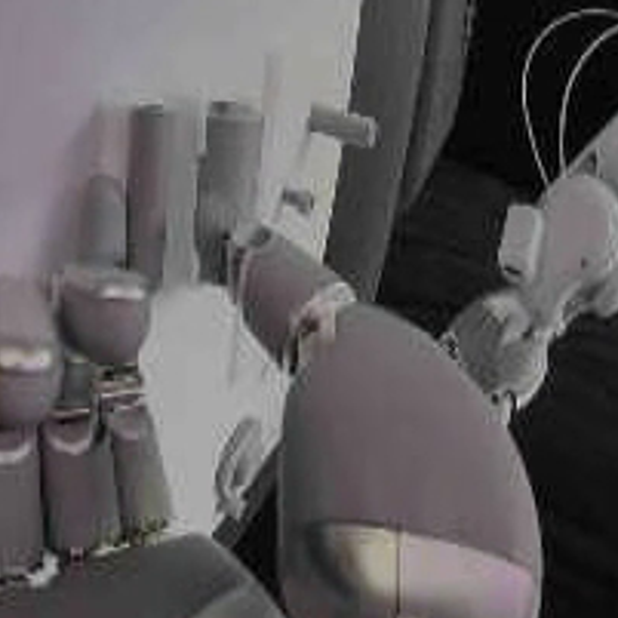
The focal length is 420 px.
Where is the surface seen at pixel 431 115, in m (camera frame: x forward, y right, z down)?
(1.024, 0.331, -0.386)

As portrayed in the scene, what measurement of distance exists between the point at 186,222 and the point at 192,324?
0.068 meters

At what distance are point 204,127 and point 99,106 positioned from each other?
0.150 feet

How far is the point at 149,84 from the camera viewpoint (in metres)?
0.134

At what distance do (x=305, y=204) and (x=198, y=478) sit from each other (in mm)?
179

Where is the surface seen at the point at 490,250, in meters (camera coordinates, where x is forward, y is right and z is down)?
(1.879, 0.849, -0.205)

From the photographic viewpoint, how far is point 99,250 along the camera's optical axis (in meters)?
0.125

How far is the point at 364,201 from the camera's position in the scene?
1.728 ft

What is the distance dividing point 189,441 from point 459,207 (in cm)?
212.9

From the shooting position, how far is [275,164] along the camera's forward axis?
0.240 m

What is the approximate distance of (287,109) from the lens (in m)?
0.237

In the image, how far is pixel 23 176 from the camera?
0.098 meters

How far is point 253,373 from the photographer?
0.325 metres

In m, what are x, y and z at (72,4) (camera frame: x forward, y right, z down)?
(0.094, -0.065, -0.074)

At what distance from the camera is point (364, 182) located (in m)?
0.494

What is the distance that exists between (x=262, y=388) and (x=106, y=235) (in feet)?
0.805

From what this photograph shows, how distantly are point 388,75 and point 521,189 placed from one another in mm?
2354

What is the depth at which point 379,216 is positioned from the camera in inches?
25.64
